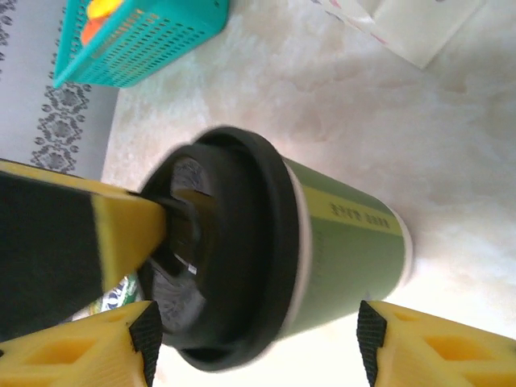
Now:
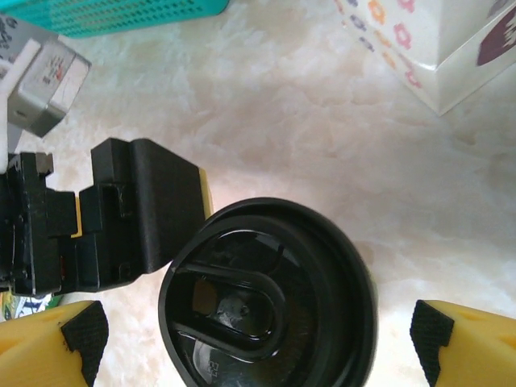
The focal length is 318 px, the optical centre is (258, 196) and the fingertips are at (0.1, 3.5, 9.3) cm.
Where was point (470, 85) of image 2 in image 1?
[447, 25]
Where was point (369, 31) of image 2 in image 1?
[322, 2]
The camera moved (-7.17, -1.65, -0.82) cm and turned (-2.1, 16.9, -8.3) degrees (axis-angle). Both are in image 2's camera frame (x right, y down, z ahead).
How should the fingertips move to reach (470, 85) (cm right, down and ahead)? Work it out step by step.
Match in image 1: (447, 25)
Lens distortion: small
With the camera's turn undone = (447, 25) rotated by (2.1, -16.9, 8.3) degrees = (359, 52)
Disparity in x = 359 − 470 = -111 px
Pixels from centre = 359 − 258 = 101 px
Depth = (focal length × move right − pixels from centre × move ahead) / disparity = (318 × (-7.17) − 101 × (-0.82)) / (-111) = (-2280.06 − (-82.82)) / (-111) = -2197.24 / (-111) = 19.8 cm
Right of the camera ≈ 13.4 cm
Down from the camera ≈ -7.0 cm
Offset = (right, down, depth) − fingertips = (13.4, -7.0, 19.8) − (0.1, 3.5, 9.3) = (13.3, -10.5, 10.5) cm
Between the fingers? no
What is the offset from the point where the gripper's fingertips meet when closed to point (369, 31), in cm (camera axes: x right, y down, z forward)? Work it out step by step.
Match in image 1: (322, 2)
Lens distortion: small
With the camera's turn undone = (322, 2) rotated by (2.1, -16.9, 8.3) degrees = (256, -4)
Disparity in x = 256 − 369 = -113 px
Pixels from centre = 256 − 258 = -2 px
Depth = (focal length × move right − pixels from centre × move ahead) / disparity = (318 × (-7.17) − (-2) × (-0.82)) / (-113) = (-2280.06 − 1.64) / (-113) = -2281.7 / (-113) = 20.2 cm
Right of the camera ≈ 7.2 cm
Down from the camera ≈ -10.7 cm
Offset = (right, down, depth) − fingertips = (7.2, -10.7, 20.2) − (0.1, 3.5, 9.3) = (7.1, -14.2, 10.9) cm
Between the fingers? no
